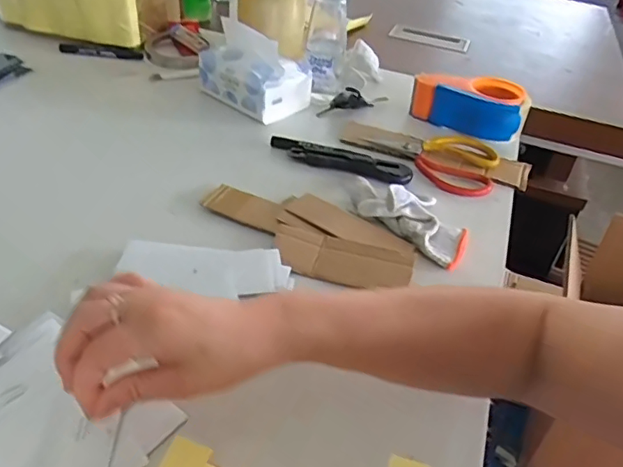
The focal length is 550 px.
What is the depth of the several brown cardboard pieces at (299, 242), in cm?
57.2
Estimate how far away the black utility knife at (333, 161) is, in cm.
67.9
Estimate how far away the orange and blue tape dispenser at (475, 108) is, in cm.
79.3
